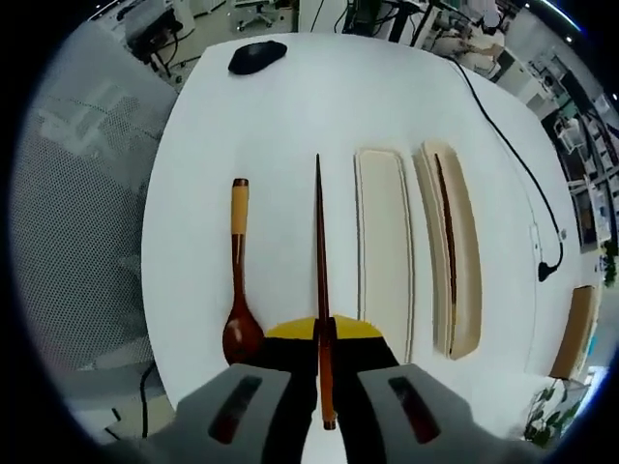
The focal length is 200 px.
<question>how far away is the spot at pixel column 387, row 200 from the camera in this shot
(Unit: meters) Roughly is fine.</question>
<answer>I'd estimate 0.20 m.</answer>
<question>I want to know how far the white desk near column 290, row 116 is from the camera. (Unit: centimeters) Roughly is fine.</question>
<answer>Roughly 22 cm.</answer>
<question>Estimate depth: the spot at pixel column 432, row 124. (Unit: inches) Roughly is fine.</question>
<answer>10 in from the camera.</answer>
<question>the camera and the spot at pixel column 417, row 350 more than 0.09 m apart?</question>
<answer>yes</answer>
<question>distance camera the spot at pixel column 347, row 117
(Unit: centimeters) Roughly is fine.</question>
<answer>Maybe 22 cm.</answer>
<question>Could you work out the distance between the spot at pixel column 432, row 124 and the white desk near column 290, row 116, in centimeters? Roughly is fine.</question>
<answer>About 21 cm.</answer>
